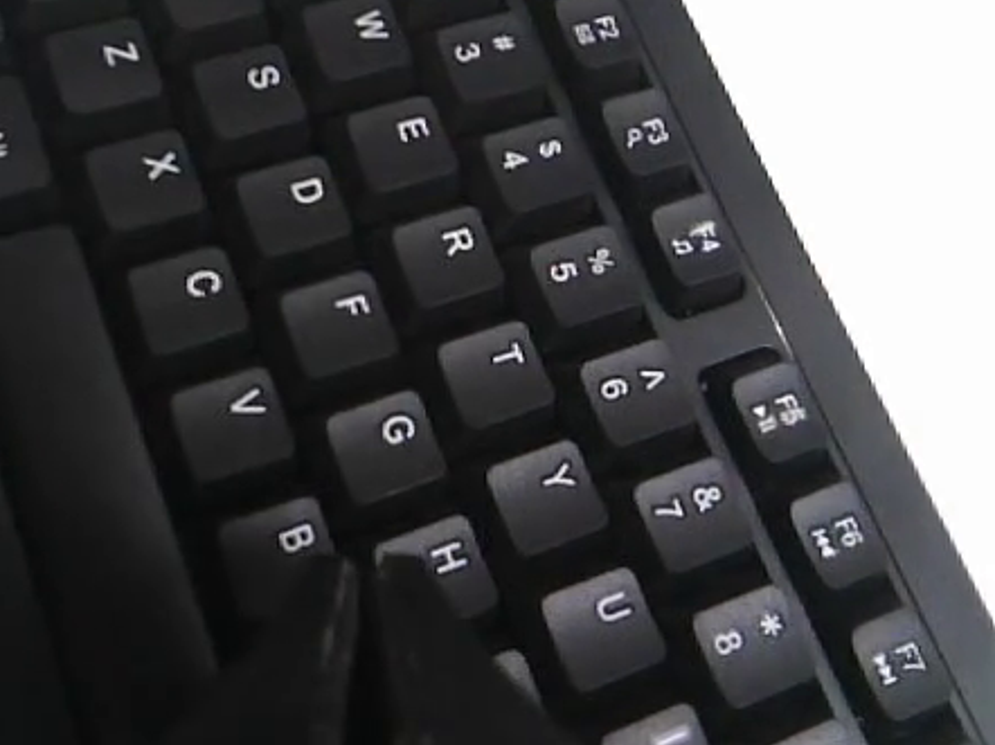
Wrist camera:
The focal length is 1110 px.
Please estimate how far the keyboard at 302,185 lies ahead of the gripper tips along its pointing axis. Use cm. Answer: 5.9 cm
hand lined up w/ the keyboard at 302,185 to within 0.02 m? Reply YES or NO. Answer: NO
